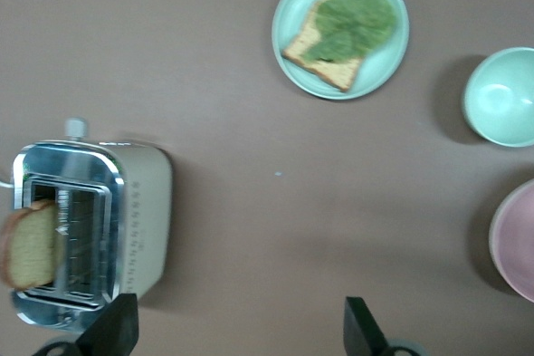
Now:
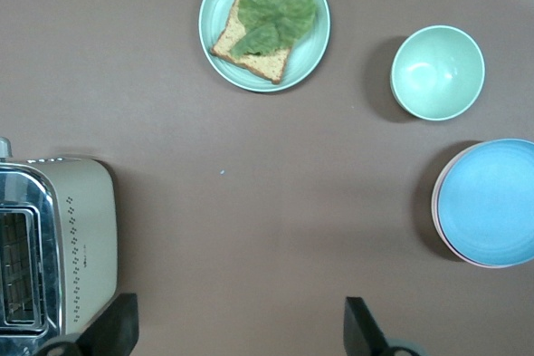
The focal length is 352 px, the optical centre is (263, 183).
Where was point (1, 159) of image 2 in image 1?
[77, 139]
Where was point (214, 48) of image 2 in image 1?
[285, 51]
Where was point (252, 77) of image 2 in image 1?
[321, 83]
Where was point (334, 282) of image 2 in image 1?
[377, 298]
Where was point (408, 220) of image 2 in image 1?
[463, 245]
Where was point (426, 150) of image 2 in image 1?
[492, 176]
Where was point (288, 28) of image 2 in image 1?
[363, 37]
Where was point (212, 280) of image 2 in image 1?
[254, 279]
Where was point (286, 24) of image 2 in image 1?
[361, 33]
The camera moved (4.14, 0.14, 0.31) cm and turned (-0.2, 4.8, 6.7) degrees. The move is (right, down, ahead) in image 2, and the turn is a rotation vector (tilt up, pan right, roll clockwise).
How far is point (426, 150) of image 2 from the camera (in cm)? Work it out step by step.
Same point in image 1: (492, 176)
Lens distortion: small
Corrected for the turn = (492, 176) rotated by (0.2, -4.8, -6.7) degrees = (450, 151)
Disparity in x = 450 - 426 = 24 px
Pixels from centre = 450 - 263 = 187 px
Depth = (focal length * move right - pixels from centre * move ahead) / disparity = (352 * 4.14 - 187 * 0.31) / 24 = (1457.28 - 57.97) / 24 = 1399.31 / 24 = 58.3 cm
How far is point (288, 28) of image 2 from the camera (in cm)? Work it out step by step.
Same point in image 1: (363, 37)
Lens distortion: small
Corrected for the turn = (363, 37) rotated by (0.2, -4.8, -6.7) degrees = (315, 29)
Disparity in x = 315 - 288 = 27 px
Pixels from centre = 315 - 263 = 52 px
Depth = (focal length * move right - pixels from centre * move ahead) / disparity = (352 * 4.14 - 52 * 0.31) / 27 = (1457.28 - 16.12) / 27 = 1441.16 / 27 = 53.4 cm
